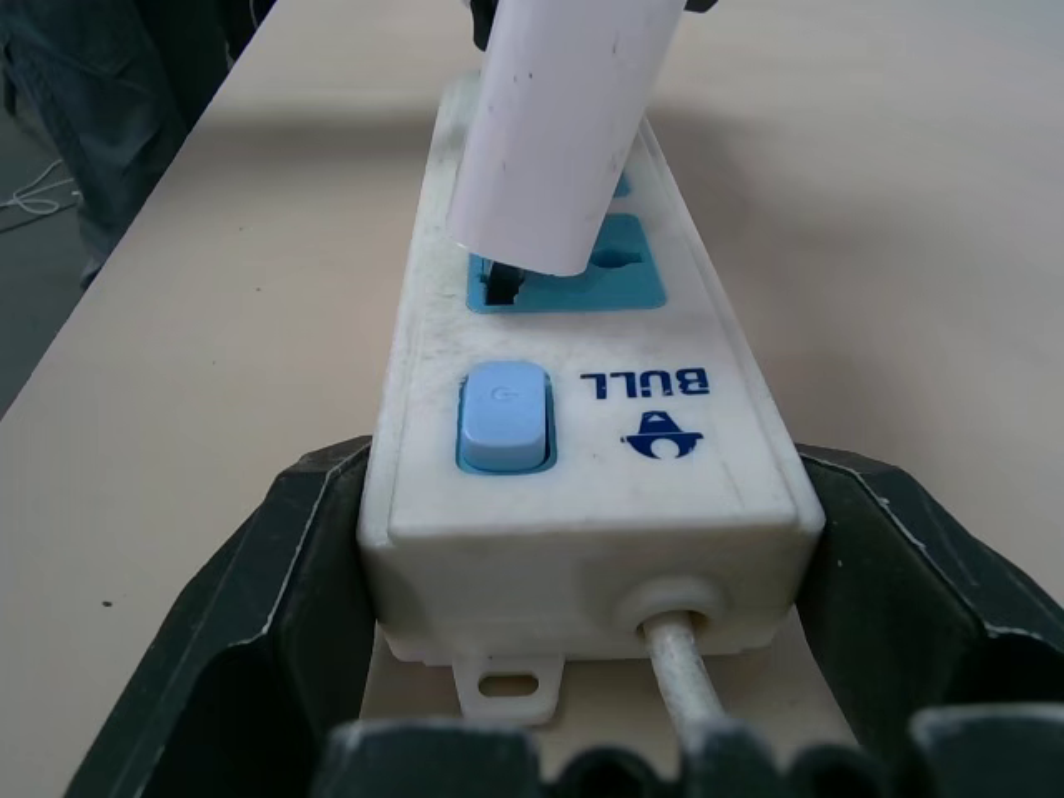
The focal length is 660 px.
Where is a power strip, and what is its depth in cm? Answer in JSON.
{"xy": [667, 499], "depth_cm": 7.5}
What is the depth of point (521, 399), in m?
0.082
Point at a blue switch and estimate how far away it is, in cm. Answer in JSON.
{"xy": [504, 424], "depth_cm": 7.8}
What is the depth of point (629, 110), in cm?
8.3
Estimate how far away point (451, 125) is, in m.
0.170
